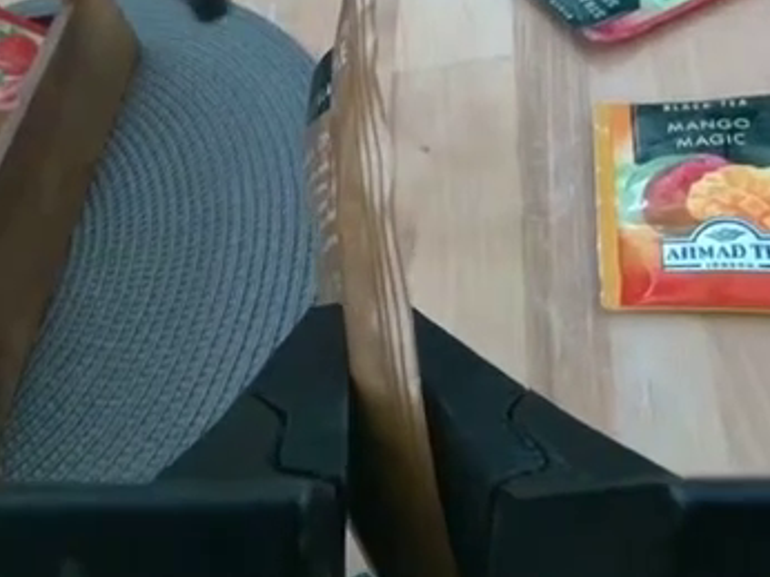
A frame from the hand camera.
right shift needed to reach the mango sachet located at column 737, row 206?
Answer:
Yes
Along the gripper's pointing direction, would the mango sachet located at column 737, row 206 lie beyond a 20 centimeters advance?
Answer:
No
